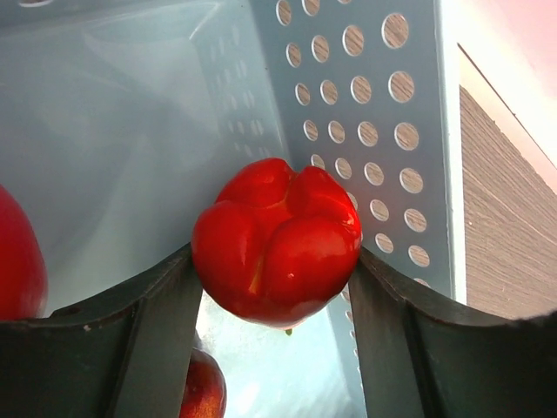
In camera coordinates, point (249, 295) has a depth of 111 millimeters.
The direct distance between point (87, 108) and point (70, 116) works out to 6 millimeters.
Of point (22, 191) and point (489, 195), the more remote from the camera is point (489, 195).
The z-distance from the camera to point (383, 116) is 105 millimeters.
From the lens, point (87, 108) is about 117 millimeters away.
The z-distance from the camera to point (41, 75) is 108 millimeters.
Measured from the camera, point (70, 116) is 115 millimeters away.
